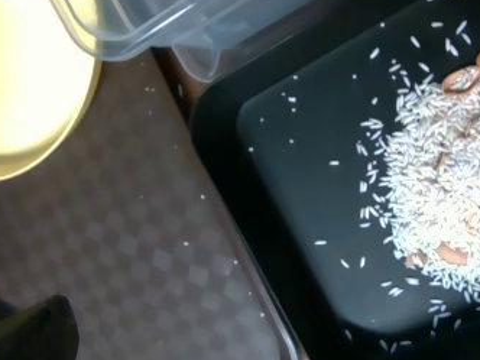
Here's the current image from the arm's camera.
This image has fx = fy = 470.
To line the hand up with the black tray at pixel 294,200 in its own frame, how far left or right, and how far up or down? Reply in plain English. Aligning the claw with the black tray at pixel 294,200 in the gripper frame takes 0.5cm left and 5.6cm down.
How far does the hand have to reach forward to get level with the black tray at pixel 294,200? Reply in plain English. Ignoring sideways offset, the black tray at pixel 294,200 is ahead of the fingertips along the gripper's pointing direction by 16.4cm.
